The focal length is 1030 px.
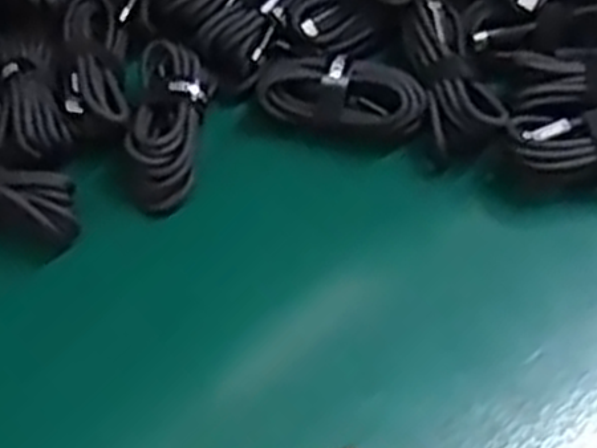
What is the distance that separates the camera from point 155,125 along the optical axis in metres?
0.466

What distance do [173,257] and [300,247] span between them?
0.059 meters

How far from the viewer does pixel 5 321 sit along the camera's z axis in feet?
1.484

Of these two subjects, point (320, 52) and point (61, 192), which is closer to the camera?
point (61, 192)

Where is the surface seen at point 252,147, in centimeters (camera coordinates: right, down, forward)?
(-2.2, -3.6, 48.4)

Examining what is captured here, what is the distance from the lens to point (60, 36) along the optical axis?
1.558ft

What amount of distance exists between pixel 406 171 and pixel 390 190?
0.012 meters

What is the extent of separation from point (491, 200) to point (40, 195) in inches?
8.00

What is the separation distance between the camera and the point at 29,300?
456mm

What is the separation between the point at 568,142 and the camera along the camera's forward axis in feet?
1.498

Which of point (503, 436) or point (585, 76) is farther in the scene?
point (585, 76)

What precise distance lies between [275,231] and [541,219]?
120mm

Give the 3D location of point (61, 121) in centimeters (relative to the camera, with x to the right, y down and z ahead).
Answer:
(-10.6, -4.6, 45.7)

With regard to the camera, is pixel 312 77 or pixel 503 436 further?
pixel 312 77

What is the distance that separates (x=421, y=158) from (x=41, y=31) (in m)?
0.186

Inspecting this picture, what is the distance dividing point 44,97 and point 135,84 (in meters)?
0.044

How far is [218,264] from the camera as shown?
1.549 feet

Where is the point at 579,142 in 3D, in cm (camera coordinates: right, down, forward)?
(12.1, -3.5, 45.8)

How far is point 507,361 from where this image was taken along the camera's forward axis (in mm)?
436

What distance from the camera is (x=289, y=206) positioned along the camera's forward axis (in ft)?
1.573

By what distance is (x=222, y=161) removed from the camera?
1.573ft
